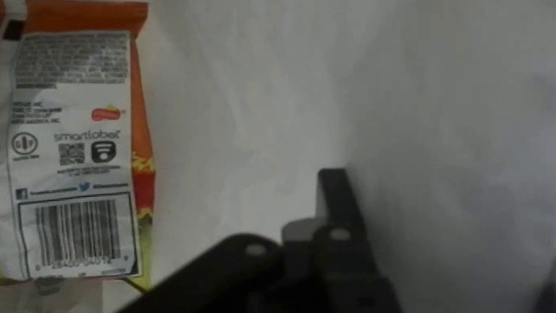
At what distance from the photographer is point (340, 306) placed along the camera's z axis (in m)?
0.096

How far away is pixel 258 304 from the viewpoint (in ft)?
0.383

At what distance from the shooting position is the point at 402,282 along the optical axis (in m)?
0.136

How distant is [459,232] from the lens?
130 millimetres

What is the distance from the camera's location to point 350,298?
9.8 centimetres

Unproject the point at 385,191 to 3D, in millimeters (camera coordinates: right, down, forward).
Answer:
(27, 9, 151)

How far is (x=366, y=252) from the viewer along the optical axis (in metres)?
0.120

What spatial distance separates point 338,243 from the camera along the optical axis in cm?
12.4

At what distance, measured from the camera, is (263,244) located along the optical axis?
0.396 feet

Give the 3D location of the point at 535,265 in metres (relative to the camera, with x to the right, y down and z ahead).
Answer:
(0.049, 0.020, 0.114)
